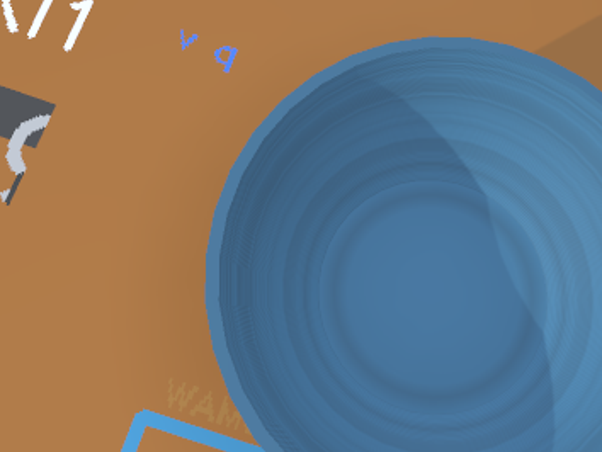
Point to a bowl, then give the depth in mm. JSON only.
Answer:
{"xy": [456, 294], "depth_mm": 235}

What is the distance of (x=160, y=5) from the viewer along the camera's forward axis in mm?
252

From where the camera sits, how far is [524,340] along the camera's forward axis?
0.234 m

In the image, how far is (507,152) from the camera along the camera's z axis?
9.21 inches

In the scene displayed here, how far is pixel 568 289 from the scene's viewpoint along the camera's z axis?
23.3 centimetres

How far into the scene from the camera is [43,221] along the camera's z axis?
237 mm

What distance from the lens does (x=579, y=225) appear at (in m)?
0.231

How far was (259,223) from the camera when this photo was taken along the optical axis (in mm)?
216
